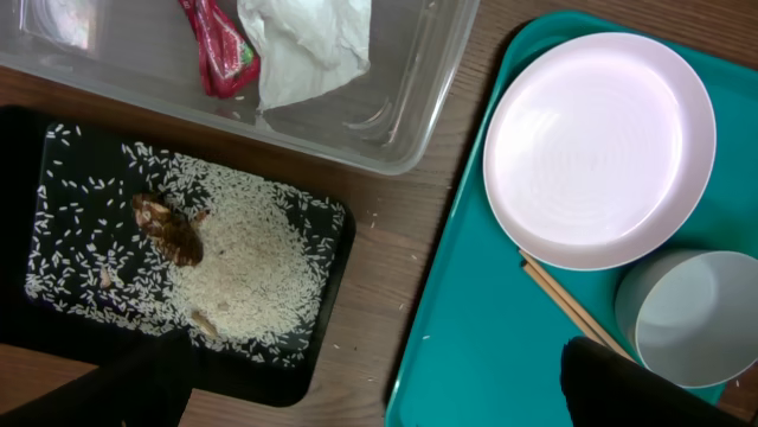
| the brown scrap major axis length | 7.3 cm |
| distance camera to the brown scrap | 30.4 cm |
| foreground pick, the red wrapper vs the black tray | The red wrapper |
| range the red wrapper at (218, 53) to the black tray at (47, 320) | 28.0 cm |
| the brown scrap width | 3.1 cm |
